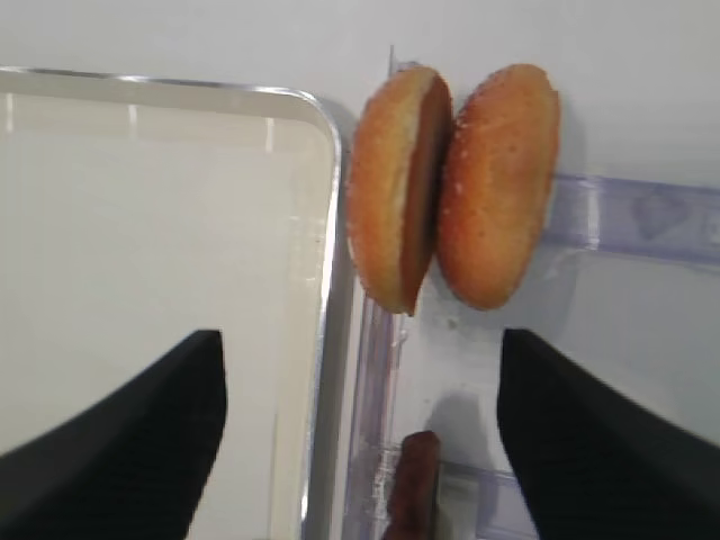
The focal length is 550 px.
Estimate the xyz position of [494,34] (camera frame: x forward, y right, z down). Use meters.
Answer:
(0.264, 0.063, -0.104)

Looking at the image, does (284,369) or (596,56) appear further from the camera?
(284,369)

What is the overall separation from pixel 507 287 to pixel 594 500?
0.365ft

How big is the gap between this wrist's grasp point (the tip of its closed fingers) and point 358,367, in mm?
168

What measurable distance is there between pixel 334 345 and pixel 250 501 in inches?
3.93

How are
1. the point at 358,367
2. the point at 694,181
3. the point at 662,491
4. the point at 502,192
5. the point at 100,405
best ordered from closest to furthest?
the point at 662,491 → the point at 100,405 → the point at 502,192 → the point at 694,181 → the point at 358,367

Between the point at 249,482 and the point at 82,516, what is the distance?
25.8cm

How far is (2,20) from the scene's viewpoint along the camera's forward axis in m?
0.317

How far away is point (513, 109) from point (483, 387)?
0.148 meters

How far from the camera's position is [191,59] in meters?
0.296

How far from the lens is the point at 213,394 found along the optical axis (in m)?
0.112

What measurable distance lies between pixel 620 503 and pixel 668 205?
214 millimetres

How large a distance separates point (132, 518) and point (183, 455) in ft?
0.070

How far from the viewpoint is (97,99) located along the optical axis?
30.4 centimetres

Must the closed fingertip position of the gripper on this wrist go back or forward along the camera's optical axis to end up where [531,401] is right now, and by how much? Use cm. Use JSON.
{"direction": "back", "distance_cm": 2.1}

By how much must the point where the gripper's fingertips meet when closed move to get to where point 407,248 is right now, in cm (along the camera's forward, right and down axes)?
(6.4, 1.6, -2.7)

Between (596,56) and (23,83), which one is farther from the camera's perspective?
(23,83)

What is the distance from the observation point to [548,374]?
96mm

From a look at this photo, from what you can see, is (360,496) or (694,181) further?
(360,496)

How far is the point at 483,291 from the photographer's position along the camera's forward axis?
0.622 ft

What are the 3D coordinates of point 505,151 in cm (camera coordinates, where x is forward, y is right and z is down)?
(17.3, 4.5, -3.2)

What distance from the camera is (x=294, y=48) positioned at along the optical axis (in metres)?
0.285

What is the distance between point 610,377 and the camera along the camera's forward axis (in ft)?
0.850

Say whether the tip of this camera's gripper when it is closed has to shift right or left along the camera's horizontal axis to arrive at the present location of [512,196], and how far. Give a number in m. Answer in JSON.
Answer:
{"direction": "right", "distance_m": 0.047}

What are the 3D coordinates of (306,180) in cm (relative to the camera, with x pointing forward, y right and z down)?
(28.6, -3.0, -3.7)

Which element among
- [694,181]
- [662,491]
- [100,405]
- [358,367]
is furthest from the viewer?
[358,367]

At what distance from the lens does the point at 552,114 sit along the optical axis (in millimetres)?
175
